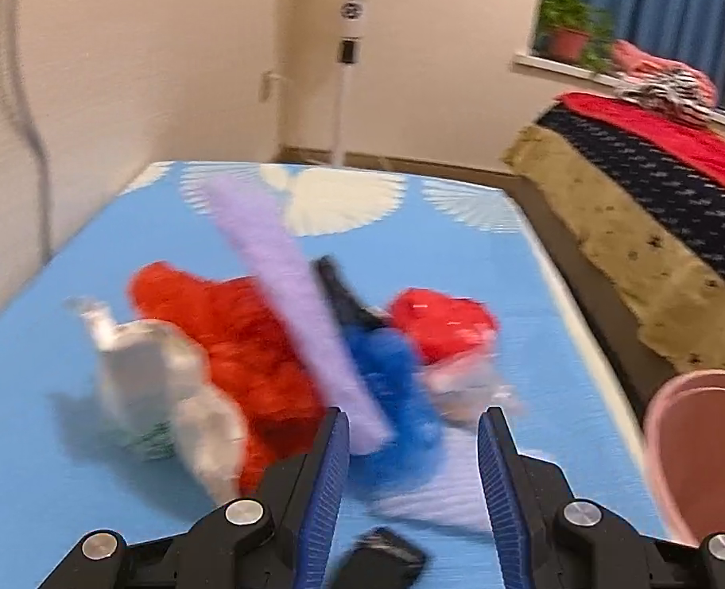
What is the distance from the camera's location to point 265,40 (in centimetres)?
115.0

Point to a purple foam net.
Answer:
[288, 289]

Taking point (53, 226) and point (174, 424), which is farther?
point (53, 226)

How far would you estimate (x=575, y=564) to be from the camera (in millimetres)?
64

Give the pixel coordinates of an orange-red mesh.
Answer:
(241,337)

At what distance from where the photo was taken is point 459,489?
224 millimetres

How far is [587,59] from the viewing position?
59.84 inches

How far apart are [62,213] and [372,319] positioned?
0.353 m

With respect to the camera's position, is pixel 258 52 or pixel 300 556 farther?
pixel 258 52

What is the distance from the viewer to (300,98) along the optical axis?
4.979 ft

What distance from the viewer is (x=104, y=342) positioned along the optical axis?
0.626ft

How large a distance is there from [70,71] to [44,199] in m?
0.121

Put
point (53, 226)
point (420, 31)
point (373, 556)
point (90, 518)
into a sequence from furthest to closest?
point (420, 31)
point (53, 226)
point (90, 518)
point (373, 556)

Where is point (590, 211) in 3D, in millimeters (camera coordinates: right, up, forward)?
(413, 155, 818)

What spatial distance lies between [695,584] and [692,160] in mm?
700

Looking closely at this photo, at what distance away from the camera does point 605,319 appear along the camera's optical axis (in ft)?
2.404

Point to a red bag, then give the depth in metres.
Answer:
(443, 317), 0.334 metres

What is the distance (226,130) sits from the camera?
97.1 centimetres

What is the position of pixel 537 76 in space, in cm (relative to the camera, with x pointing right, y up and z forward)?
(58.1, 74.8, 147.6)

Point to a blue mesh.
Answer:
(396,393)

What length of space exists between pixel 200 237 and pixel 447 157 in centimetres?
132.4
